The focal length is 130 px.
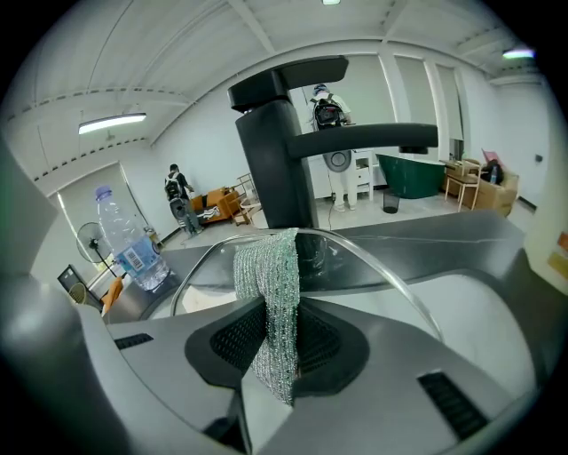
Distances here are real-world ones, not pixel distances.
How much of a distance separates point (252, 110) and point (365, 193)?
99.82 inches

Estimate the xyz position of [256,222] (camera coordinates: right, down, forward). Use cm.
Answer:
(-34.3, -12.8, 196.0)

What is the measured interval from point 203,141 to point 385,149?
3536mm

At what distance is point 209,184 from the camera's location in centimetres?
281.3

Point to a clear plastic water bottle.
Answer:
[130, 245]

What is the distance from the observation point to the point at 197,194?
3.02 metres

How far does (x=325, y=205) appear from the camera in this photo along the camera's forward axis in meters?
2.06

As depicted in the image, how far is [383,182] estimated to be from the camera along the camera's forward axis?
1.92 metres

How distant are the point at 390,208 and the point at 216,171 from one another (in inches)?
126.75

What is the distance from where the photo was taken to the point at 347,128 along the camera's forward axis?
0.232 ft

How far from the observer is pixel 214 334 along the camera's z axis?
54mm

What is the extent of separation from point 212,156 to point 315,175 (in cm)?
218.1

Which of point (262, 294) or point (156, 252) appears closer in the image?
point (262, 294)

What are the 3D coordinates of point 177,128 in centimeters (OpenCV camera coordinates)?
(-238.2, -238.1, 217.1)

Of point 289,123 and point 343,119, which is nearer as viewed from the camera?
point 289,123

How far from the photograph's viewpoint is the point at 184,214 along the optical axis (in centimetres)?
243.0

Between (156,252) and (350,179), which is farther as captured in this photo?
(350,179)

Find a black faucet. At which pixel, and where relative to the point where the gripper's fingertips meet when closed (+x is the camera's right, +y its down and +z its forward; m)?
[275, 150], offset (0.004, -0.116, -0.012)

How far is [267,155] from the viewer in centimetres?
9.9
